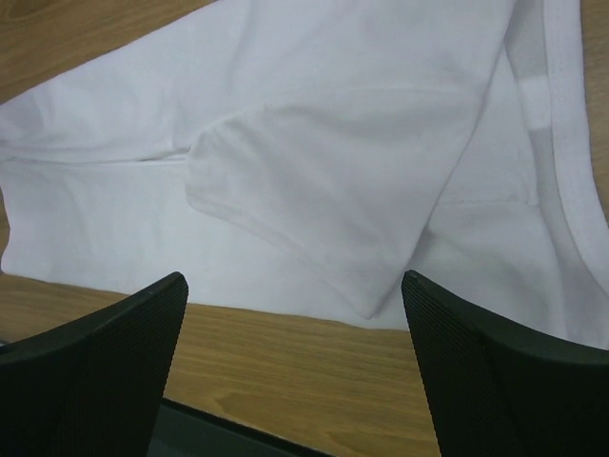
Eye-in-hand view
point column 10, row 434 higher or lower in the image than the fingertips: lower
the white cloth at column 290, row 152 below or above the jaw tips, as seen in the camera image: above
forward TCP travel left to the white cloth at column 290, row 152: 120 mm
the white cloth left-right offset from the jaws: 4 mm to the left
